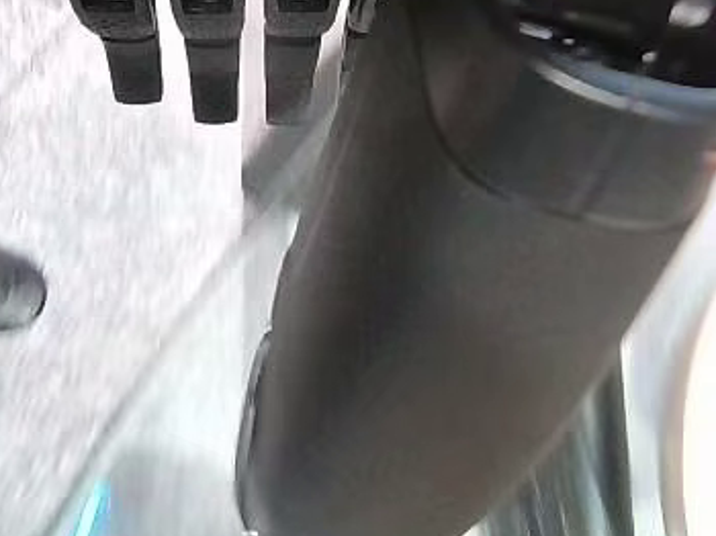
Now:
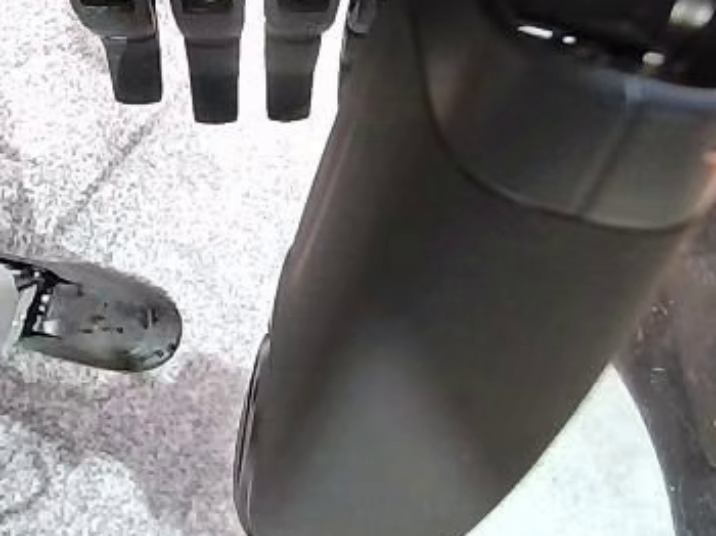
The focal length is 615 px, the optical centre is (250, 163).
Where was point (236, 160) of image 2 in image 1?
[101, 125]
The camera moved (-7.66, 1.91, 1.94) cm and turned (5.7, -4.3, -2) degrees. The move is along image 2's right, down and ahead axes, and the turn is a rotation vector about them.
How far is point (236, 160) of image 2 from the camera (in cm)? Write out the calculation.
Same point in image 1: (101, 125)
Lens distortion: small
Corrected for the turn = (101, 125) rotated by (-5.7, 4.3, 2) degrees = (150, 182)
Parallax in x = 150 − 236 = -86 px
Pixels from centre = 150 − 250 = -100 px
Depth = (focal length × move right − pixels from centre × move ahead) ÷ parallax = (615 × (-7.66) − (-100) × 1.94) ÷ (-86) = (-4710.9 − (-194)) ÷ (-86) = -4516.9 ÷ (-86) = 52.5 cm
